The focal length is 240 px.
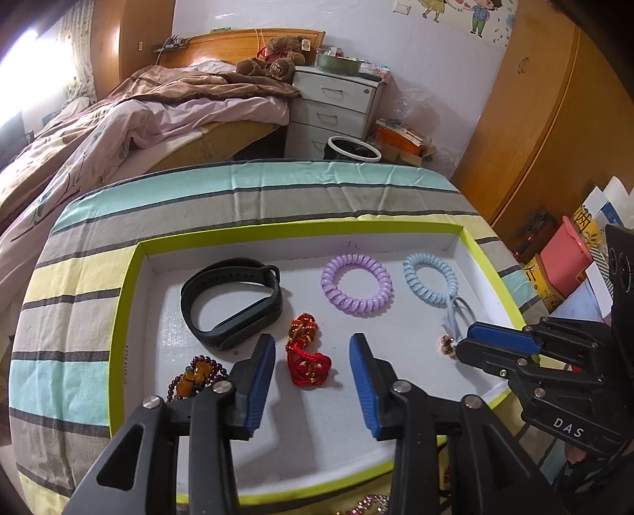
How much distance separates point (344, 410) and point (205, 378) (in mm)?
77

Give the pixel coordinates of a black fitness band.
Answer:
(232, 303)

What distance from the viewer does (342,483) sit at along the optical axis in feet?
0.244

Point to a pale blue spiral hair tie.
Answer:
(432,283)

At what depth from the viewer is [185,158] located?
0.612 meters

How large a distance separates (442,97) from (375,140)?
1.840 feet

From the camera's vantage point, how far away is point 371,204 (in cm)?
24.8

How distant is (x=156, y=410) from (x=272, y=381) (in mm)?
73

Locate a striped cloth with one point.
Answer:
(63,317)

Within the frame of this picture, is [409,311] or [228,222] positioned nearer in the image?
[409,311]

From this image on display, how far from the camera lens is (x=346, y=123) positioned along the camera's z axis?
97.3 centimetres

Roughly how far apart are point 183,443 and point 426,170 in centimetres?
43.4

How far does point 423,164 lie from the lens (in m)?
1.359

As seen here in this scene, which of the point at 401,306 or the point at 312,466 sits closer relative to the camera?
the point at 312,466

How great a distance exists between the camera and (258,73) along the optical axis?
86.8 cm

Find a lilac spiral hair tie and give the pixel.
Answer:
(357, 289)

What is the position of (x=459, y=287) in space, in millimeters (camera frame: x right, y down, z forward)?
(133, 9, 195)

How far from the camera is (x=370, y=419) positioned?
7.2 centimetres

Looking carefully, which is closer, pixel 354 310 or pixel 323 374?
pixel 323 374

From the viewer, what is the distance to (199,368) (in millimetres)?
103

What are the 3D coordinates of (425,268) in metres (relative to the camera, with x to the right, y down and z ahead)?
(0.098, -0.008, 0.199)
